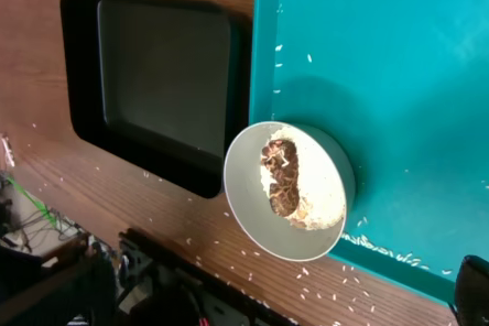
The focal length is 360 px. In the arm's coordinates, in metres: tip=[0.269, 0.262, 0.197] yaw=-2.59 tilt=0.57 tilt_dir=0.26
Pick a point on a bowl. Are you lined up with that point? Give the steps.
Bowl: at (293, 243)
Going straight down, the gripper lands at: (430, 129)
Gap right in the picture ~ -0.097 m
Gap up in the picture ~ -0.113 m
Picture right, in the arm's axes = (cos(yaw), sin(yaw)) = (cos(-2.59), sin(-2.59)) = (-0.852, -0.524)
Picture up, in the arm's axes = (-sin(yaw), cos(yaw)) = (0.524, -0.852)
Move = gap right * picture right + gap up * picture up = -0.097 * (-0.852, -0.524) + (-0.113) * (0.524, -0.852) = (0.023, 0.147) m
Target = tip + move = (0.269, 0.262) + (0.023, 0.147) = (0.292, 0.409) m
Length of the move = sqrt(0.023**2 + 0.147**2) = 0.149 m
Lined up (within 0.02 m)? 0.149 >= 0.02, so no
